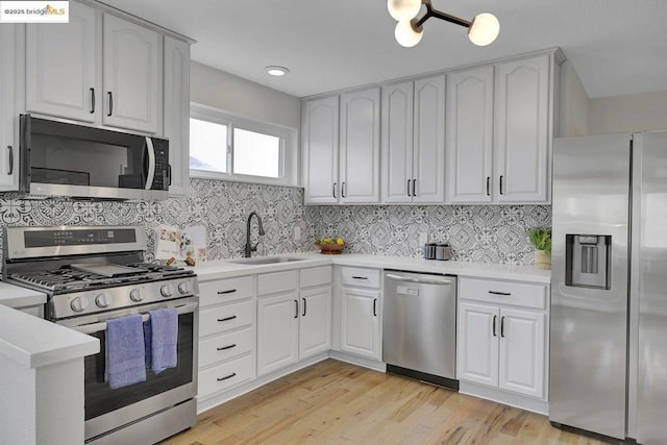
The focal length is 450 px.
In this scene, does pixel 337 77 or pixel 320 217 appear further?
pixel 320 217

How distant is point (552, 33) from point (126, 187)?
8.82ft

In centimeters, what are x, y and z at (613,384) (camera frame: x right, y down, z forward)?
(159, 92, 257)

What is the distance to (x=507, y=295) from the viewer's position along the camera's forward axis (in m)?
2.97

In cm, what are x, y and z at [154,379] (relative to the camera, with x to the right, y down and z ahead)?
(-94, 83, 239)

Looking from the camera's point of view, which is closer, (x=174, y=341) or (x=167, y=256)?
(x=174, y=341)

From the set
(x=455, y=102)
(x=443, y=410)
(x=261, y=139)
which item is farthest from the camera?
(x=261, y=139)

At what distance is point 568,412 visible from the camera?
8.84ft

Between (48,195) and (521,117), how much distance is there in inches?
115

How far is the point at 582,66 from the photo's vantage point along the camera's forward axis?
11.1 feet

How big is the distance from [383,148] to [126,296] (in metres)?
2.40

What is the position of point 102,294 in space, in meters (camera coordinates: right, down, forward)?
(-1.09, 0.34, 2.14)

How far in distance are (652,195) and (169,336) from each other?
267 centimetres

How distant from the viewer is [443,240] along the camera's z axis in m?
3.89

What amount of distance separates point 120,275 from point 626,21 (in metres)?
3.11

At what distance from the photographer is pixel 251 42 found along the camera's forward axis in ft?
9.71

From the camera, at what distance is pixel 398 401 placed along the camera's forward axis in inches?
120

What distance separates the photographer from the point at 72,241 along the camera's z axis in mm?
2572

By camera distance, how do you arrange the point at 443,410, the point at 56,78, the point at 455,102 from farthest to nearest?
1. the point at 455,102
2. the point at 443,410
3. the point at 56,78

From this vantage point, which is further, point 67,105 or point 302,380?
point 302,380

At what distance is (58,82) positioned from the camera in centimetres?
233

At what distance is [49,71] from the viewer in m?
2.29

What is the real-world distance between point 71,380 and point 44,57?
187 centimetres
